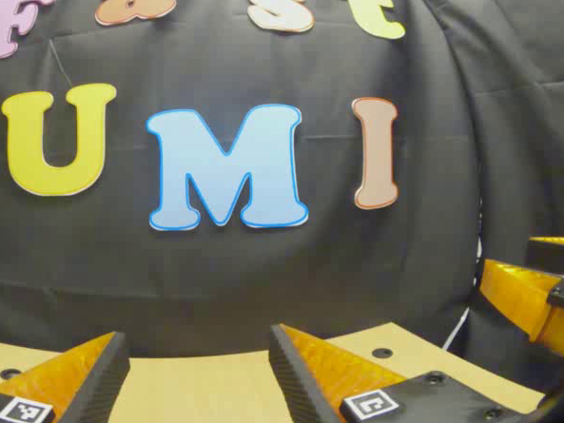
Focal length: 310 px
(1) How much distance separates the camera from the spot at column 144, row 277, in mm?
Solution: 702 mm.
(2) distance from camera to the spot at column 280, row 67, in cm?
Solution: 75.9 cm.
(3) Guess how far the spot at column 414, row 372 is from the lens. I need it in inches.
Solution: 22.7 in.
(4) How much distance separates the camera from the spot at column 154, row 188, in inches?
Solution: 27.4 in.
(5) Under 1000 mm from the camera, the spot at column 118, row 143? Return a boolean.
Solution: True
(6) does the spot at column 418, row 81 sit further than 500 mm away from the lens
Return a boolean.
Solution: True
